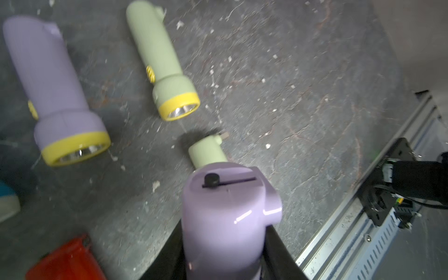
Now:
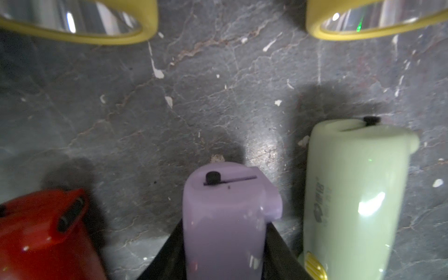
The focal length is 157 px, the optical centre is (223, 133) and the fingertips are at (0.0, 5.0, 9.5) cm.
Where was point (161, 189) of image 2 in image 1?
[131, 214]
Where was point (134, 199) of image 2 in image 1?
[117, 228]
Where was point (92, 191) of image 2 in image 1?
[92, 234]
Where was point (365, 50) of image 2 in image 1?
[198, 114]
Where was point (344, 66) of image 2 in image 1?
[193, 122]
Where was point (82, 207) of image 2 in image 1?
[89, 242]
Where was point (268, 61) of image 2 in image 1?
[161, 133]
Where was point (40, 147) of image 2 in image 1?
[59, 221]
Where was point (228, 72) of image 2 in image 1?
[145, 145]
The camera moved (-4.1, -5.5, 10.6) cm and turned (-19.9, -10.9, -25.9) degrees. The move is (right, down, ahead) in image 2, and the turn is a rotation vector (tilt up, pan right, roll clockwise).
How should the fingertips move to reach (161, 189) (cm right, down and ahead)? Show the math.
Same point in image 1: (131, 214)
Lens distortion: small
With the camera's turn undone = (131, 214) rotated by (19.9, 10.9, 25.9) degrees = (161, 117)
Shift in y = 117 - 189 = -72 px
Pixels from centre = 117 - 133 = -16 px
Depth = (focal length · move down - pixels from centre · move ahead) / shift = (157 · (-5.5) - (-16) · 10.6) / (-72) = (-863.5 - (-169.6)) / (-72) = -693.9 / (-72) = 9.6 cm
Right of the camera ≈ -3.8 cm
Down from the camera ≈ 3.2 cm
Offset = (right, down, depth) - fingertips = (-3.8, 3.2, 9.6) - (0.0, 5.0, 9.5) = (-3.8, -1.8, 0.1) cm
Between the fingers? maybe
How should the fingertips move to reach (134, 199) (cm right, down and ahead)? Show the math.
Same point in image 1: (117, 228)
Lens distortion: small, but non-square pixels can throw off triangulation
Depth ≈ 9.1 cm
Right of the camera ≈ -5.2 cm
Down from the camera ≈ 3.6 cm
Offset = (right, down, depth) - fingertips = (-5.2, 3.6, 9.1) - (0.0, 5.0, 9.5) = (-5.2, -1.4, -0.4) cm
Between the fingers? no
